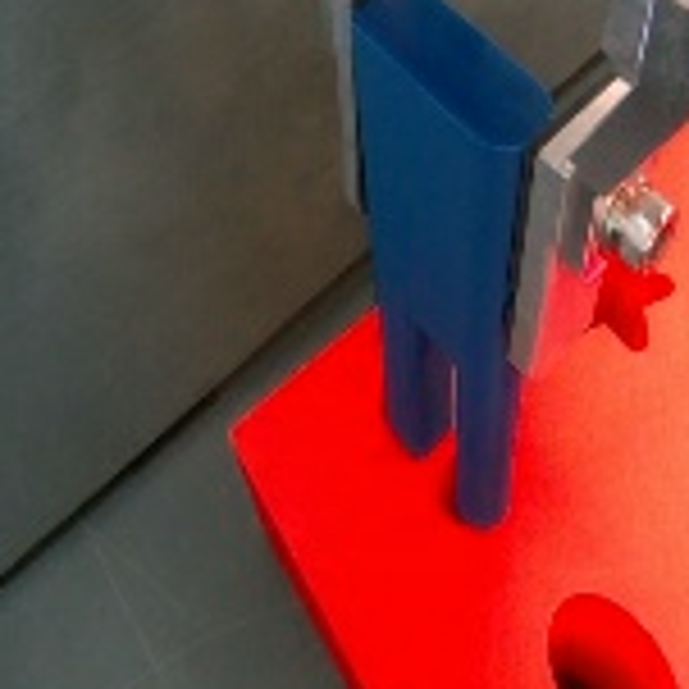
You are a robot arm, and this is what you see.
* **the surface at (x=161, y=120) / the surface at (x=294, y=686) distance:** 15.4 centimeters.
* **the surface at (x=367, y=609)–the surface at (x=298, y=677) distance:** 5.6 centimeters.
* **larger camera distance the surface at (x=257, y=189) or the surface at (x=444, y=431):** The surface at (x=257, y=189).
